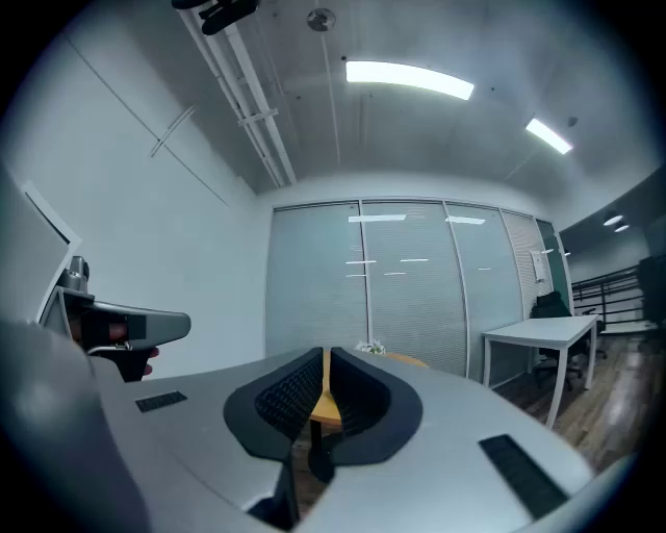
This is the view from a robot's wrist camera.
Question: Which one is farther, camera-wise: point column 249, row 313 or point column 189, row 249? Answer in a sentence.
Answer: When point column 249, row 313 and point column 189, row 249 are compared by camera distance, the farther is point column 249, row 313.

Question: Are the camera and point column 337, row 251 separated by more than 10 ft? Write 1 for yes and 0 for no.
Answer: 0

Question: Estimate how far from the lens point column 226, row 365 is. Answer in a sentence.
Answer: In camera coordinates, point column 226, row 365 has a depth of 4 ft.

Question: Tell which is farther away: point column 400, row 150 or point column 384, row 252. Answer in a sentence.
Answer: Seen from the camera, of point column 400, row 150 and point column 384, row 252 the further one is point column 400, row 150.

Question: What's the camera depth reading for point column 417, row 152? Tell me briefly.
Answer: The camera depth at point column 417, row 152 is 6 ft.

